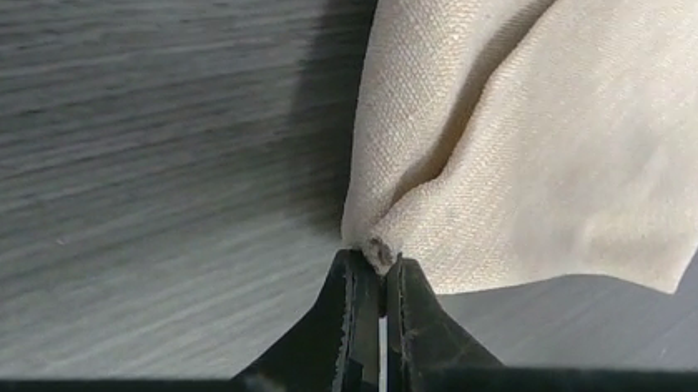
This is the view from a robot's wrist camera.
Prompt: How big is the sideways gap from the hand to the cloth at column 594, row 80, and which way? A rough figure will do. Tell me briefly.
Response: 7 centimetres right or so.

Prompt: With 4 centimetres more along my pointing direction, would I still be short of the cloth at column 594, row 80? Answer yes or no.
Response: yes

